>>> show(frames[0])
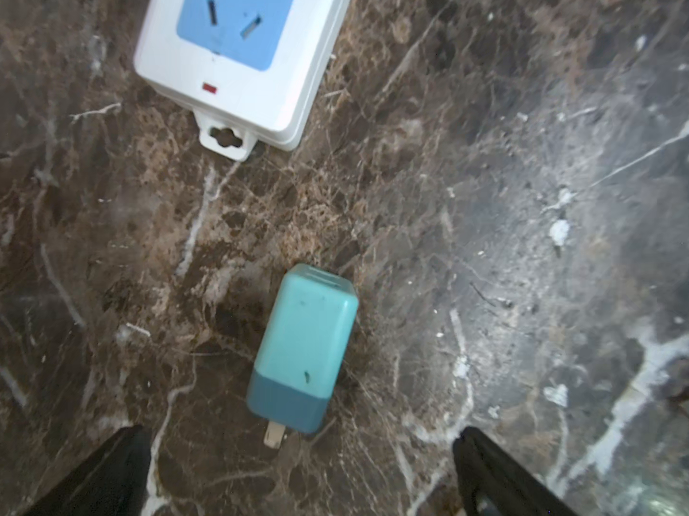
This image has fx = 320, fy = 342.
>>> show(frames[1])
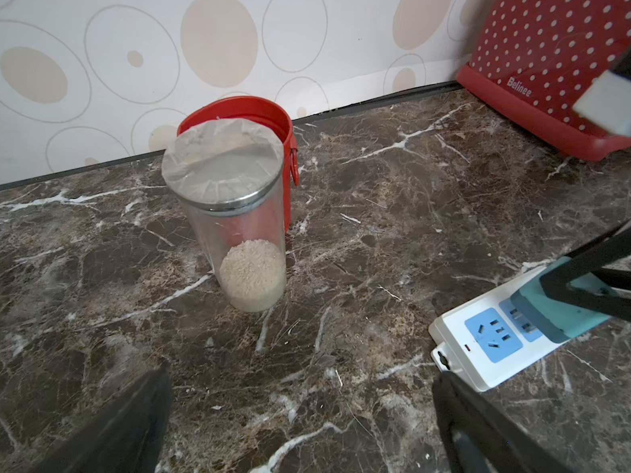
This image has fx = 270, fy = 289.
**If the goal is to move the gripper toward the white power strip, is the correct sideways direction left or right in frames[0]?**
Left.

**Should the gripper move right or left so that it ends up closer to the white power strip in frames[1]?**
Right.

